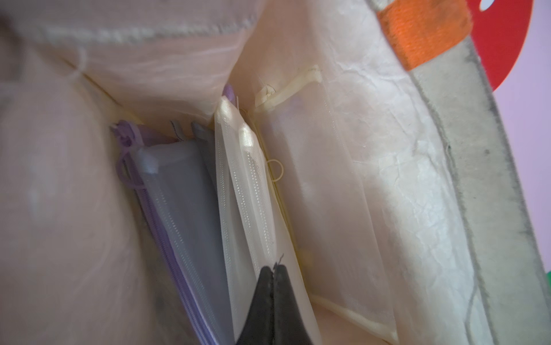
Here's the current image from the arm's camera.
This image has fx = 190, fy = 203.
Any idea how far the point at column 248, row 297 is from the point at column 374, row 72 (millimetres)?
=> Roughly 149mm.
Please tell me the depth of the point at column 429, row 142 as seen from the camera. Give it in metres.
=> Roughly 0.142m.
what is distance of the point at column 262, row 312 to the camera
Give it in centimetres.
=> Roughly 6.6cm.
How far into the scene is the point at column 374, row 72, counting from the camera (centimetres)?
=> Roughly 12.5cm.
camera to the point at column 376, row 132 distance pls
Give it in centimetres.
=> Roughly 15.8cm.
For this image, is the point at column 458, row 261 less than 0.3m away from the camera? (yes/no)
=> Yes.
